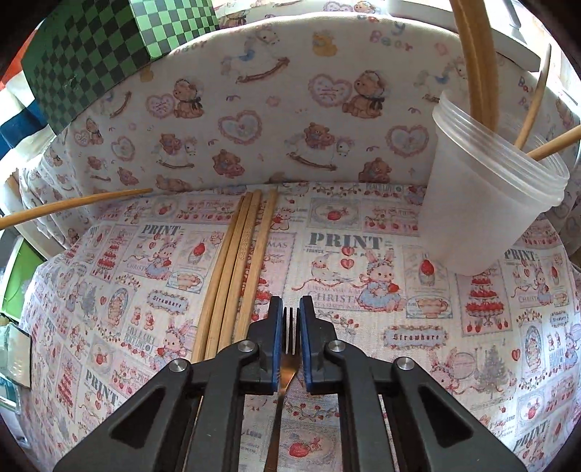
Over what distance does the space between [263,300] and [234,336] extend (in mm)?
31

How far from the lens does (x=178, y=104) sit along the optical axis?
13.5cm

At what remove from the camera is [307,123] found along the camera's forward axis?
5.83 inches

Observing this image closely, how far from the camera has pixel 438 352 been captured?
0.102 metres

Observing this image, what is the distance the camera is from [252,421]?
97 mm

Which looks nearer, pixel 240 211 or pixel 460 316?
pixel 460 316

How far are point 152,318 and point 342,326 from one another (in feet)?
0.455

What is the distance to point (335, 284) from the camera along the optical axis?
0.463 ft

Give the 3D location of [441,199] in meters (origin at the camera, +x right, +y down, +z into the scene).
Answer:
(0.093, -0.028, 0.112)

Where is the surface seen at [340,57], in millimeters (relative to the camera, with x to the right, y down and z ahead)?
(31, -117, 100)

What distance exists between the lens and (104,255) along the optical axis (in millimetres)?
192

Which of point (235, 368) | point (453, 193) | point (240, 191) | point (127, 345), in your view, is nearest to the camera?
point (235, 368)

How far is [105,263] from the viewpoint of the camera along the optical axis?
0.184m

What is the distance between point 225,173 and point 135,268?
4.93 inches

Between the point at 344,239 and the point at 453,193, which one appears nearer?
the point at 453,193

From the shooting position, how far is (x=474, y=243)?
0.335ft

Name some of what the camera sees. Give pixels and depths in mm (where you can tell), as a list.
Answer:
- clear plastic cup [487, 196]
- metal fork [289, 367]: 108 mm

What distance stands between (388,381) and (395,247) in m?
0.108
